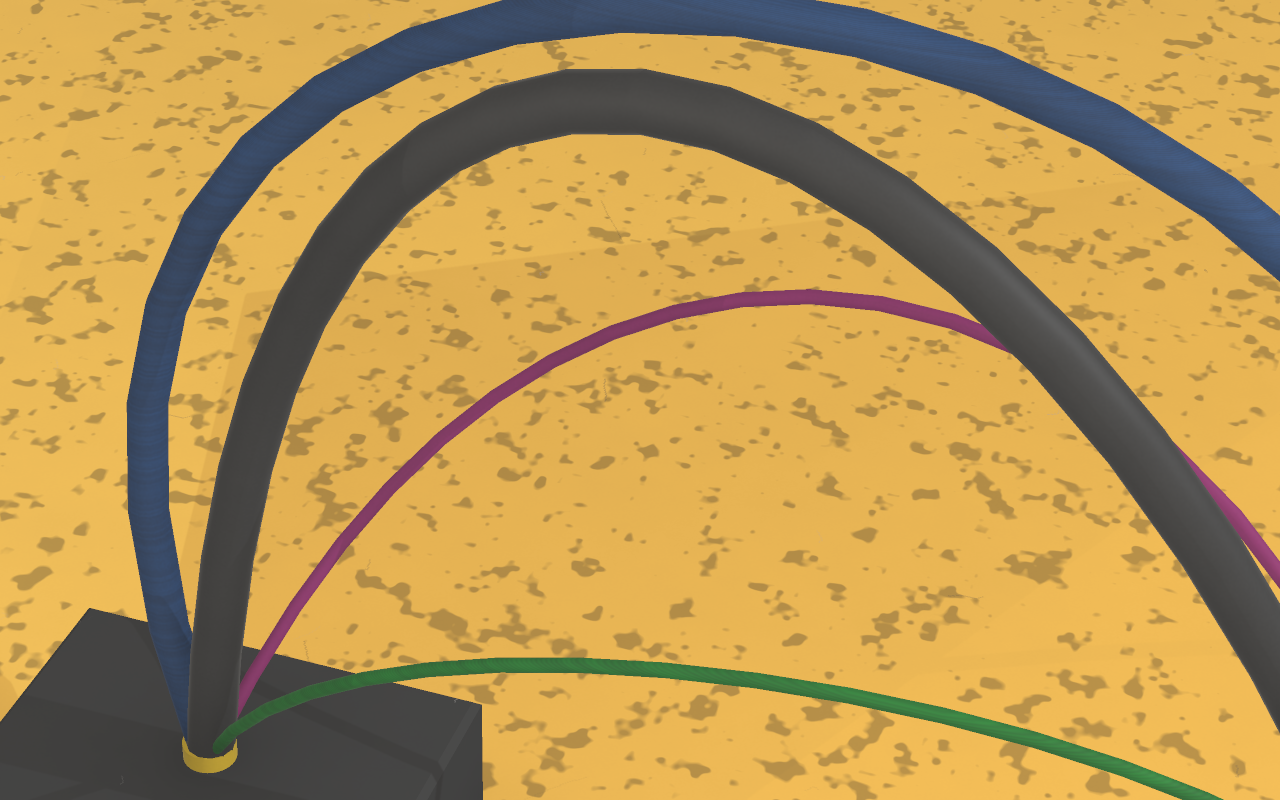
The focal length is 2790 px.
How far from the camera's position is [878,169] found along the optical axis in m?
0.539

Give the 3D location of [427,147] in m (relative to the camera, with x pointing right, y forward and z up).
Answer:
(-0.044, 0.582, 0.053)

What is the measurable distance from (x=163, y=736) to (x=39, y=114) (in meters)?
0.446

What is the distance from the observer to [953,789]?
0.825 meters

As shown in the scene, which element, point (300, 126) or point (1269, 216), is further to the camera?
point (300, 126)

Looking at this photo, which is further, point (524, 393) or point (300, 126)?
point (524, 393)

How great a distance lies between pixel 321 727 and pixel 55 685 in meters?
0.076

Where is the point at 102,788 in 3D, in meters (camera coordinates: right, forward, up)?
(-0.142, 0.739, -0.103)

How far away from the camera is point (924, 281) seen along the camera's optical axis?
3.443ft

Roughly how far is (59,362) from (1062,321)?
0.532m

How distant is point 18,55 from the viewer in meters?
1.174

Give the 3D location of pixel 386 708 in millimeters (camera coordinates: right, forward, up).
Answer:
(-70, 768, -85)

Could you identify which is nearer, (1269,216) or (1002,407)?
(1269,216)

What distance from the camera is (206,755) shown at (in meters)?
0.742

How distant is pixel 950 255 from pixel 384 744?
0.280 meters

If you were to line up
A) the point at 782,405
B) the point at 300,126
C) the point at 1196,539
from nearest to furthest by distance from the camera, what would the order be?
1. the point at 1196,539
2. the point at 300,126
3. the point at 782,405

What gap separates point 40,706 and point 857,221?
12.83 inches

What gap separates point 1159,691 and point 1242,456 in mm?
132

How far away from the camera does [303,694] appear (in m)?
0.672

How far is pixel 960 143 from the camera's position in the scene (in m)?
1.134

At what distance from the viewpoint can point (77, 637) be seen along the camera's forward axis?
0.789 metres

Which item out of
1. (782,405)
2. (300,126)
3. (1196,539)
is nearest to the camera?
(1196,539)

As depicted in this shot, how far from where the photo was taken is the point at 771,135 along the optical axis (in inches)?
21.27
